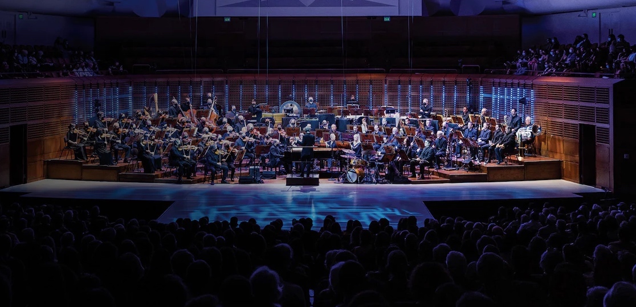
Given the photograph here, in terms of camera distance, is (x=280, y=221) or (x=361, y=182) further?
(x=361, y=182)

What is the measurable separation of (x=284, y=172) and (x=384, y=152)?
3291mm

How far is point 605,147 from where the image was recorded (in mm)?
18094

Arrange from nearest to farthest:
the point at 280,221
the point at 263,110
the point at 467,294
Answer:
the point at 467,294, the point at 280,221, the point at 263,110

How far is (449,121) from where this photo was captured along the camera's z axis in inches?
866

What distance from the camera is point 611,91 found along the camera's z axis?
17812 millimetres

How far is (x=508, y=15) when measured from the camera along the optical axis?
28797mm

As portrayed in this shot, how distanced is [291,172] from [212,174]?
2175mm

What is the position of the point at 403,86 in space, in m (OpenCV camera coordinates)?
(3.46, -2.73, 27.66)

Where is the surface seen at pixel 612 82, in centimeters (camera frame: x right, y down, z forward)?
(766, -185, 1773)

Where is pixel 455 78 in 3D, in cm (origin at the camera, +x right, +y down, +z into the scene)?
(532, -290, 2642)

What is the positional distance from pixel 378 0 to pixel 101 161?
1458 centimetres

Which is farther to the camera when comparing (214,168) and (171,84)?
(171,84)

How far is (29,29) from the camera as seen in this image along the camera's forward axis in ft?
83.0

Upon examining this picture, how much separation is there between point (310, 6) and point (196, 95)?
620cm

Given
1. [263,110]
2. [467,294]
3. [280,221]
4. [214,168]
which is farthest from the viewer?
[263,110]

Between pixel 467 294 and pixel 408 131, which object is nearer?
pixel 467 294

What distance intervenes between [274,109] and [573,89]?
11.7m

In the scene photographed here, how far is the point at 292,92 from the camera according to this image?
28.0 metres

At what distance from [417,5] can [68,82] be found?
14596mm

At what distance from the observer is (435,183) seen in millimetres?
18828

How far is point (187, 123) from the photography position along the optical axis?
21875 mm

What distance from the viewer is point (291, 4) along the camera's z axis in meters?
29.0
